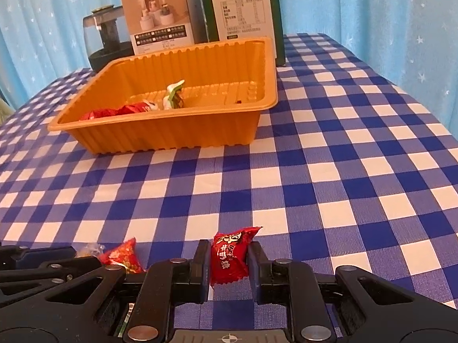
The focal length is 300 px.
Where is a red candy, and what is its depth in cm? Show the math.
Pixel: (230, 254)
Opposite edges: (224, 284), (237, 230)
Size in the image = sqrt((237 - 224)^2 + (284 - 230)^2) = 56 px
Real size: about 2.7 cm
Distance = focal length * real size / size in the image = 300 * 2.7 / 56 = 14.5 cm
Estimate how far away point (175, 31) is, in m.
0.52
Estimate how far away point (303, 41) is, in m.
0.62
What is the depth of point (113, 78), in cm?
43.8
